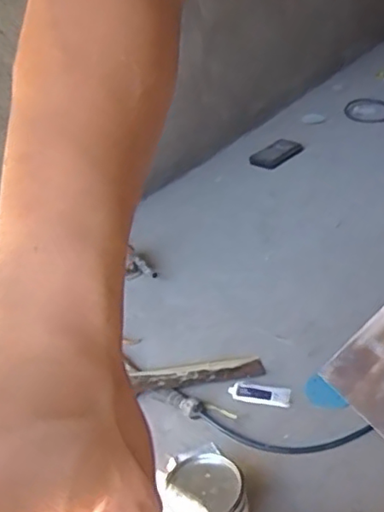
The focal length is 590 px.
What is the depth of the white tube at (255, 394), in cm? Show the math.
Endpoints: (228, 389), (290, 399)
True size ~ 14.5 cm
Size in the image = sqrt((290 - 228)**2 + (399 - 389)**2) = 63 px
Distance = focal length * true size / size in the image = 590 * 14.5 / 63 = 135.8 cm
